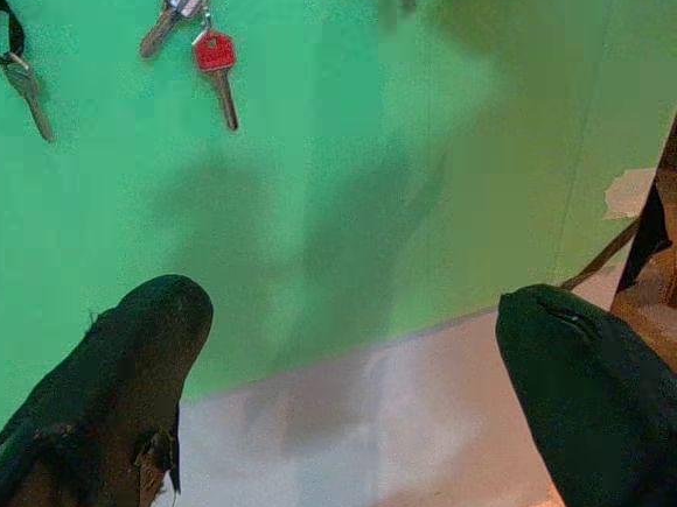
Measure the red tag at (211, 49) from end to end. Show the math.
Real size ≈ 1.9 cm
Opposite edges: (195, 53), (233, 45)
Size in pixels = √((233 - 195)² + (53 - 45)²) = 39 px
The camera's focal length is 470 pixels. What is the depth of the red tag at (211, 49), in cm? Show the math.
Distance = focal length × real size / size in pixels = 470 × 1.9 / 39 = 22.9 cm
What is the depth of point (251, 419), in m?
0.408
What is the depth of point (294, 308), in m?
0.346
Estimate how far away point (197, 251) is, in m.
0.297
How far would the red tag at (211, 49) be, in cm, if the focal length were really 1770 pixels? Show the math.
Distance = focal length × real size / size in pixels = 1770 × 1.9 / 39 = 86.2 cm
